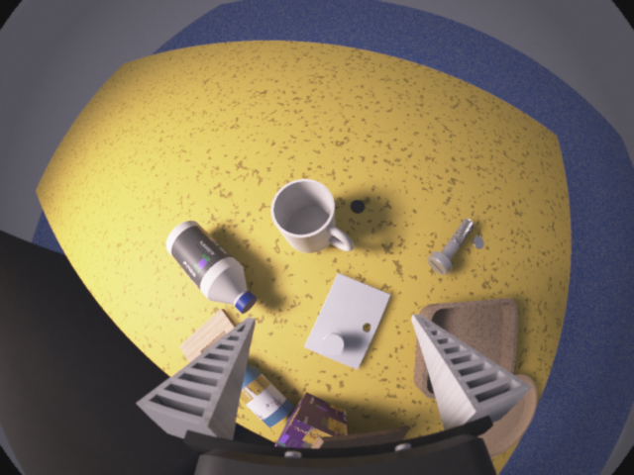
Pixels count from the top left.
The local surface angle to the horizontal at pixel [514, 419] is 1°.
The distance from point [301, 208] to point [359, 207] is 8.8cm.
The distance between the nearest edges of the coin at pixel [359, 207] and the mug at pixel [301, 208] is 3.1cm.
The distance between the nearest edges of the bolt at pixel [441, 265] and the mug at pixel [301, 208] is 11.1cm.
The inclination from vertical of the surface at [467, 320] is 90°.
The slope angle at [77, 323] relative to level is 90°.
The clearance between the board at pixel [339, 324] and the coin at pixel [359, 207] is 9.6cm.
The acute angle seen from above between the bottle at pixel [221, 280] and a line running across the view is 39°.
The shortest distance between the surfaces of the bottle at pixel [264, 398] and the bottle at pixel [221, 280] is 6.2cm.
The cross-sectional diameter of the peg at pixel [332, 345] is 2.7cm.
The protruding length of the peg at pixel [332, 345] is 2.9cm.
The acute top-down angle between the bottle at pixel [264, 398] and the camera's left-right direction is 46°.
